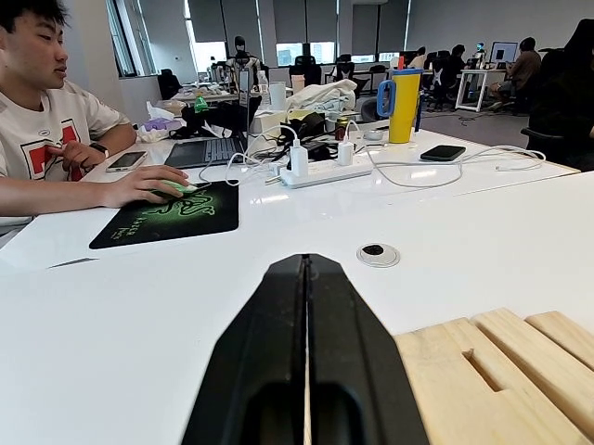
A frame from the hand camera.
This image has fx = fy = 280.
Measured from the camera, the point at column 28, row 152 is 74.8 cm away.
From the camera's viewpoint, the farther of the point at column 574, row 192 and the point at column 28, row 409 is the point at column 574, row 192.
Taking depth into account, the point at column 419, row 383 and the point at column 28, row 409 are 31.8 cm apart.
Between the point at column 277, row 244 and the point at column 19, row 404, the one more in the foreground is the point at column 19, row 404.
The range from the camera to the point at column 536, row 189 is 55.2 cm.
In camera coordinates, the point at column 419, row 383 has a depth of 20.8 cm.
The direct distance between the point at column 574, row 192 and the point at column 19, row 404 works out to 84.8 cm.
